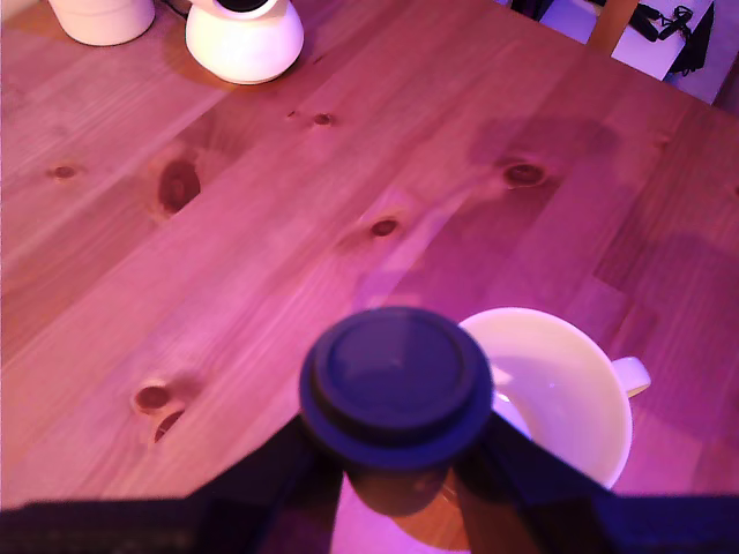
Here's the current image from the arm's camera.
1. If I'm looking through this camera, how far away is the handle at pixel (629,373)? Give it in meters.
0.225
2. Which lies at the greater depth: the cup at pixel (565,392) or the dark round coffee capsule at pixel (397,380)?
cup
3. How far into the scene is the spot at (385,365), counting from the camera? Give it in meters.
0.085
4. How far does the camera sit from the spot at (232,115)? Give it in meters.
0.366
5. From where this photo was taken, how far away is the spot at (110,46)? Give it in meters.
0.391
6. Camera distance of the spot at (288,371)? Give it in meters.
0.281
